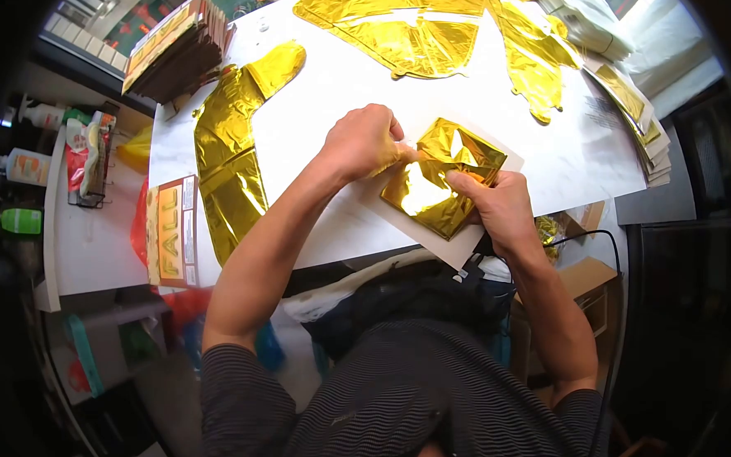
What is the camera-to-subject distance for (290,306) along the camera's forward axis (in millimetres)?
505

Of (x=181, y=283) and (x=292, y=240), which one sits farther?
(x=181, y=283)

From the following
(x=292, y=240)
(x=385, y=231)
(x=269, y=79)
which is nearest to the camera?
(x=292, y=240)

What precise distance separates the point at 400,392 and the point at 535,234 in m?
0.225

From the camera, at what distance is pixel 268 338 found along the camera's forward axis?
910 mm

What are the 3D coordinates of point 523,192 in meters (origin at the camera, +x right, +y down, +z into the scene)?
(0.173, -0.042, 0.239)

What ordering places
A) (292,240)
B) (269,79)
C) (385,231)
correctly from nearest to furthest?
(292,240) < (385,231) < (269,79)

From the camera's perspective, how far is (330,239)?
0.339m

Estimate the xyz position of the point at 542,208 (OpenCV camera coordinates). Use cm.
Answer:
(25.6, -3.3, 30.4)

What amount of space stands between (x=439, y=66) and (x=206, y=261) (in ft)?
1.601

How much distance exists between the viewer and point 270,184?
1.159ft

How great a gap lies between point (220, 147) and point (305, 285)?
0.357 meters

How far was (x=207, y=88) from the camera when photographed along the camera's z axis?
383 millimetres

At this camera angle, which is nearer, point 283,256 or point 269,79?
point 283,256

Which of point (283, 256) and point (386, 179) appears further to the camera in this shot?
point (386, 179)

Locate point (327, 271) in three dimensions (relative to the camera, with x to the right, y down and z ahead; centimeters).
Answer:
(-8.5, 9.5, 56.2)

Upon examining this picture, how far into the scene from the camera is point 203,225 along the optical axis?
36.2 cm

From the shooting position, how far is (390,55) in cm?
34.6

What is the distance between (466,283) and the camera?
1.514ft

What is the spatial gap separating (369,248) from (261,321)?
163mm

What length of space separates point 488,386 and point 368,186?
29.5cm

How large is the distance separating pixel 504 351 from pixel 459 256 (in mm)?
480

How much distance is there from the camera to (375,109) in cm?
25.4
